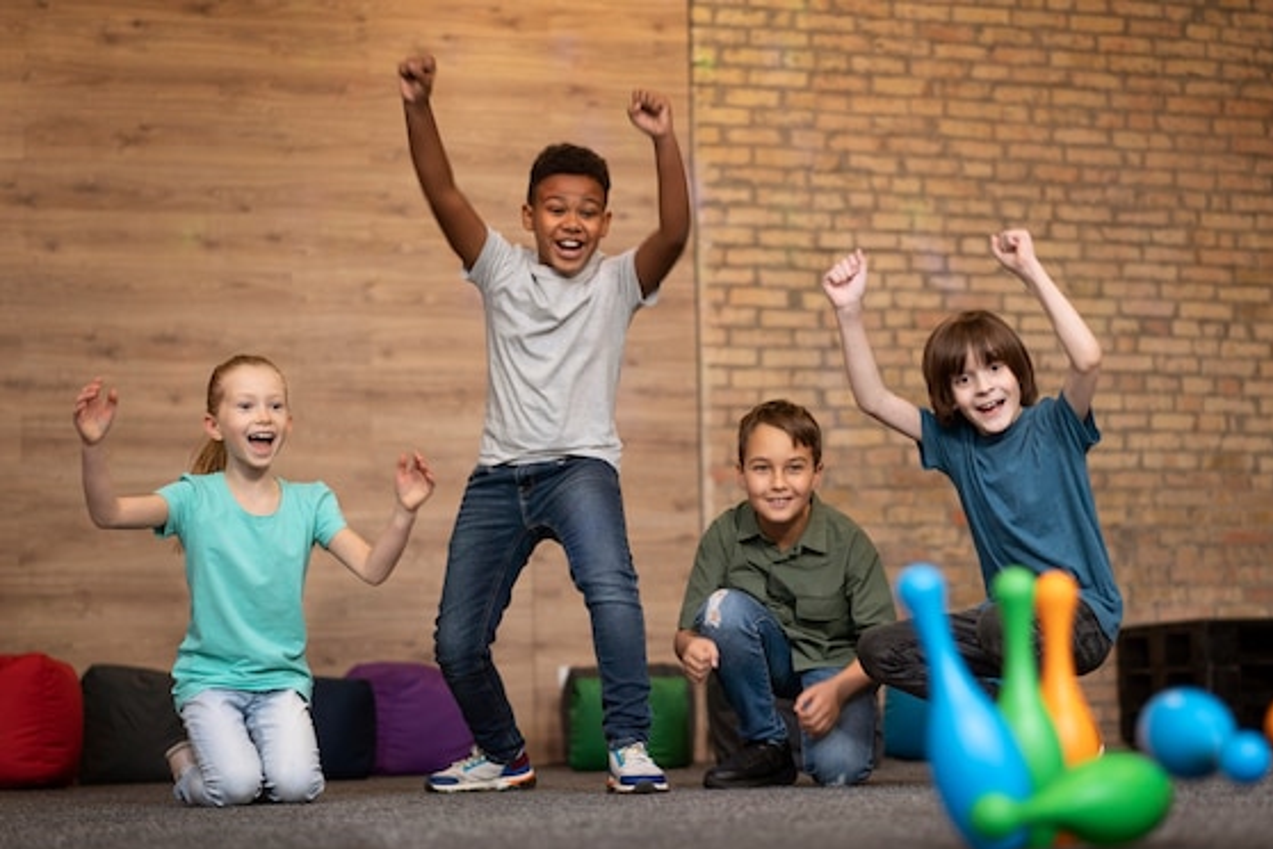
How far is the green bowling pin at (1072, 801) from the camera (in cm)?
176.1
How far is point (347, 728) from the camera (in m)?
5.180
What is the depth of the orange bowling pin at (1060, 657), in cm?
216.8
